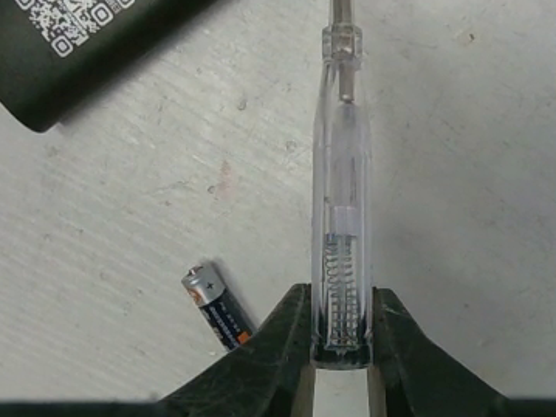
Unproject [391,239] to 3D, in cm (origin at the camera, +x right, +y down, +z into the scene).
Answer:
(3.2, 0.9, 17.2)

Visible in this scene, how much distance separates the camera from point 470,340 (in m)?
0.175

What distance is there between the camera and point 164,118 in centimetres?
17.8

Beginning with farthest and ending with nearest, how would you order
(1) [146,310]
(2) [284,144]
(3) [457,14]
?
(1) [146,310], (2) [284,144], (3) [457,14]

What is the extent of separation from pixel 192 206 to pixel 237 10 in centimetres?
5.7

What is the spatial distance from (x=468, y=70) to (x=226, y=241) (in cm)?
8.4

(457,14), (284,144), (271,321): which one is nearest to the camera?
(271,321)

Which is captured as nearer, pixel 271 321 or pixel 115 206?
pixel 271 321

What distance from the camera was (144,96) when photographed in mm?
178

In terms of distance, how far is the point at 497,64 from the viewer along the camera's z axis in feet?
0.499

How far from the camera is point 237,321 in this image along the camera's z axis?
185 mm

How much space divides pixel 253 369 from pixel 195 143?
98 millimetres

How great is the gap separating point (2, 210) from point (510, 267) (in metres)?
0.155

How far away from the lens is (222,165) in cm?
17.8

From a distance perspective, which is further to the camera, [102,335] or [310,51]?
[102,335]

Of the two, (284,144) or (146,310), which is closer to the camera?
(284,144)

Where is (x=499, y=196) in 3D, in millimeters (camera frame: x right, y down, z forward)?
(60, -3, 161)

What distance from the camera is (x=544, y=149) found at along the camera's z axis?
0.508 ft

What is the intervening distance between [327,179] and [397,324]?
0.033m

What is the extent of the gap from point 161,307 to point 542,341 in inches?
4.59

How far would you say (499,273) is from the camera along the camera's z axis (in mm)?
167

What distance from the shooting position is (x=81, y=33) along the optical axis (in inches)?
6.33

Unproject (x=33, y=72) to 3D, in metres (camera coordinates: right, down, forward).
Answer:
(-0.063, -0.035, 0.166)
